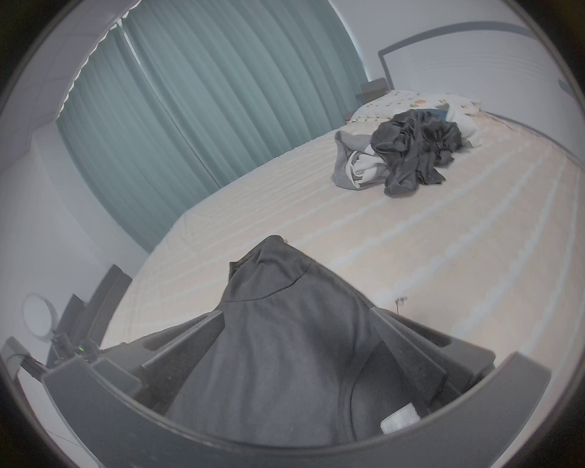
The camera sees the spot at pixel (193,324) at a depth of 64 mm.
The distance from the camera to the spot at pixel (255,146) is 1286 mm.
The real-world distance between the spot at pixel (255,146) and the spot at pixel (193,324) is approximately 1497 mm.
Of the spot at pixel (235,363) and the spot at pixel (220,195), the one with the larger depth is the spot at pixel (220,195).
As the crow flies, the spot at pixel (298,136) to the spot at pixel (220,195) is 865 mm.
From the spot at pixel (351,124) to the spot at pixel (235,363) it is 1268 mm.
